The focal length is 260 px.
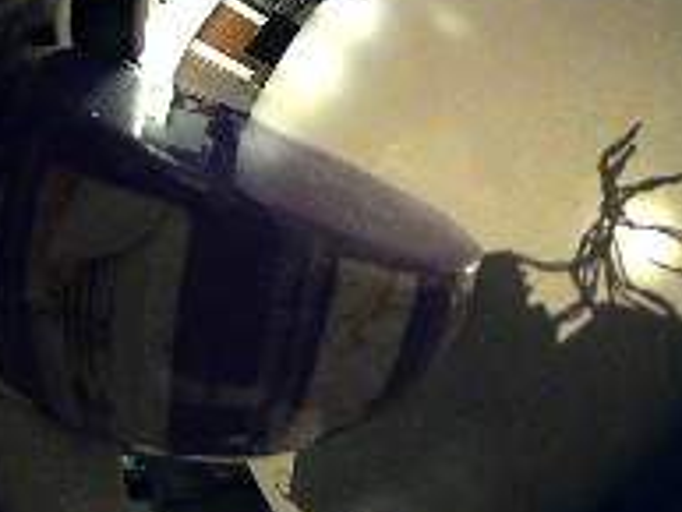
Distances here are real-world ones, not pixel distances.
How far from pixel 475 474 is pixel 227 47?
3.441 meters

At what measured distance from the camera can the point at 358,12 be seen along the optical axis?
452 millimetres

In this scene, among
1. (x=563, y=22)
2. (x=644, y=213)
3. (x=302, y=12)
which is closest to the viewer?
(x=644, y=213)

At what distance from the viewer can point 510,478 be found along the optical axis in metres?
0.078

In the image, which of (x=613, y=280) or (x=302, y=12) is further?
(x=302, y=12)

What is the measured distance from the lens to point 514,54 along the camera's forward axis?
13.0 cm

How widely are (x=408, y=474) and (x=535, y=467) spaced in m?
0.070

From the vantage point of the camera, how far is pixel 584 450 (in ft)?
0.192

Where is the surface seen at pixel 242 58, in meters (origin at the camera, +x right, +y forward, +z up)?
(-1.203, 2.460, 2.108)

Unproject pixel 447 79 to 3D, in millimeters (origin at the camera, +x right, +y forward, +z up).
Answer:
(79, 177, 145)

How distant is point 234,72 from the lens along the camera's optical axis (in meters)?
2.307

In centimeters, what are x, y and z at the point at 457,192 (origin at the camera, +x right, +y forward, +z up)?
(6.7, 14.3, 3.8)

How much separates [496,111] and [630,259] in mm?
119

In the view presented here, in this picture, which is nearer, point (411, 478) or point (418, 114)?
point (411, 478)

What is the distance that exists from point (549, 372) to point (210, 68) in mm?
3095

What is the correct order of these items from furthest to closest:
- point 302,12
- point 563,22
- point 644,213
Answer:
point 302,12 → point 563,22 → point 644,213

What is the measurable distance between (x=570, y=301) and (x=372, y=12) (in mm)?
577

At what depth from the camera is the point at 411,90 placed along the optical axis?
0.210 m

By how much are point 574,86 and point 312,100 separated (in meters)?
0.415

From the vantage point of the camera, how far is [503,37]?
0.461 ft

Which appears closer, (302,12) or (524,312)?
(524,312)

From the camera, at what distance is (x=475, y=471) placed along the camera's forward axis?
0.298 ft

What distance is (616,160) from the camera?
72mm
